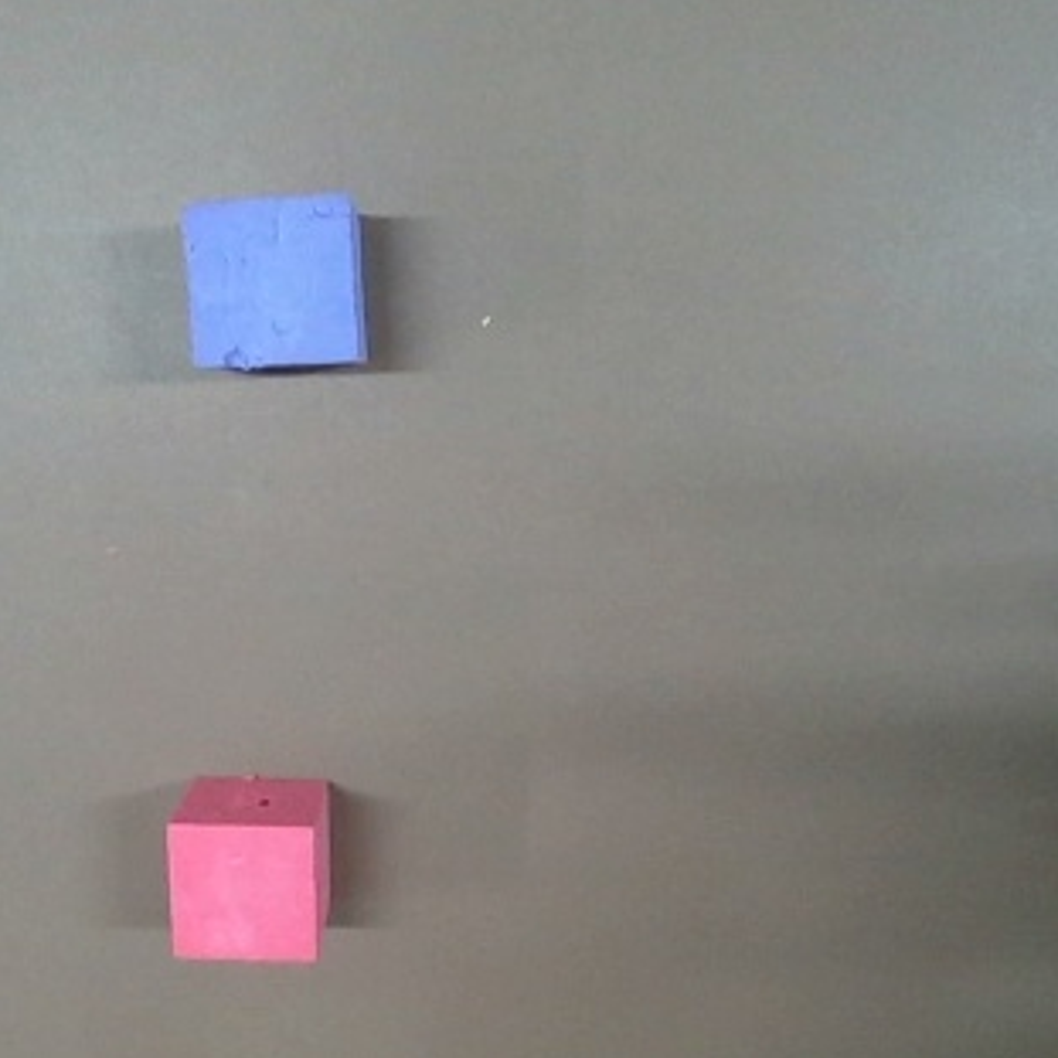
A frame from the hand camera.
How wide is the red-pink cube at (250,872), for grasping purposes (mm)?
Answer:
66 mm
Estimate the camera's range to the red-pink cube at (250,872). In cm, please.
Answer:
53.1 cm
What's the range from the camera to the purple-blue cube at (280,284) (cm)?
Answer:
47.5 cm
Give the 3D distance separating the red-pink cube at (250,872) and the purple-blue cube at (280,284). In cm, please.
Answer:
22.8 cm
